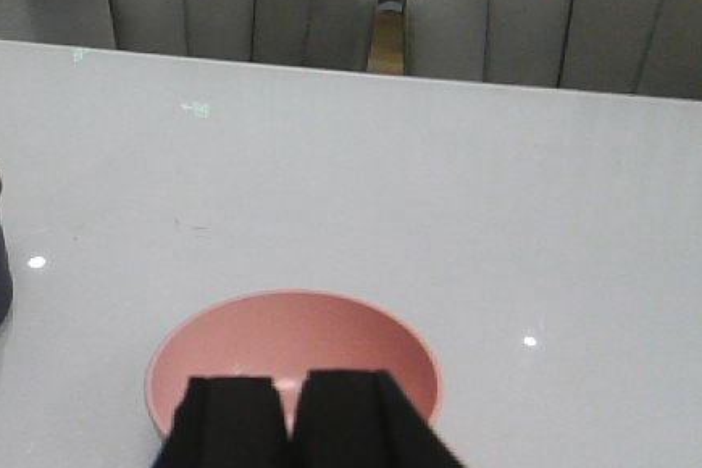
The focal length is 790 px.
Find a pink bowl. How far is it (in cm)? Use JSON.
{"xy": [284, 333], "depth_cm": 42.9}
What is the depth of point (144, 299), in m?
0.522
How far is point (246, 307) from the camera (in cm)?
42.1
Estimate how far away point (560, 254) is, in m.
0.569
